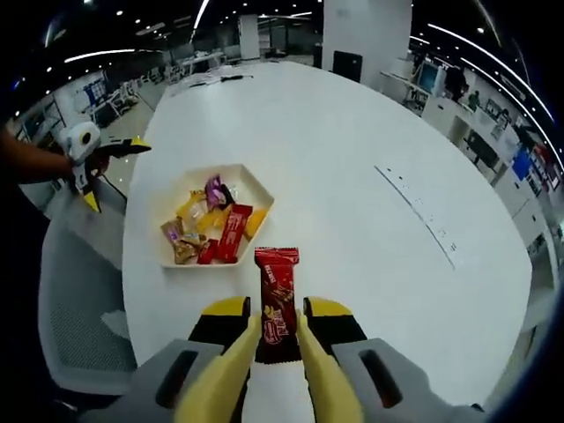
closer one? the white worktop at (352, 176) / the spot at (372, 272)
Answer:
The spot at (372, 272)
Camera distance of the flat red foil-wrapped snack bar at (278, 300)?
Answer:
~129 millimeters
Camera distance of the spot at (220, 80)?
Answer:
~888 millimeters
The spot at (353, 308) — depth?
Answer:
~217 millimeters
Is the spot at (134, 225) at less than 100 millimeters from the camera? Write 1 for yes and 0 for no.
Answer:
0
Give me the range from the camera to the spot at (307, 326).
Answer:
~74 millimeters
